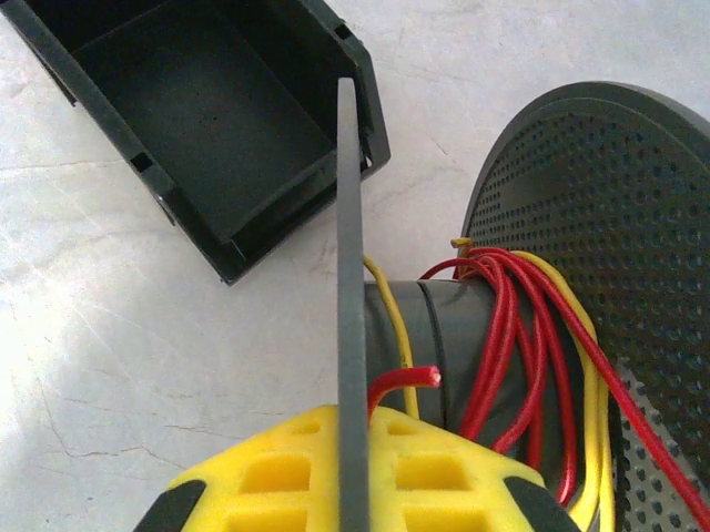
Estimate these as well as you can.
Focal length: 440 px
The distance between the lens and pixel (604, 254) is 4 in.
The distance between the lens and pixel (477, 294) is 6 in.
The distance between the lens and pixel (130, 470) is 9 in.
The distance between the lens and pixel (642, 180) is 4 in.
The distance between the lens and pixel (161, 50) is 11 in.
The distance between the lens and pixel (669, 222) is 3 in.
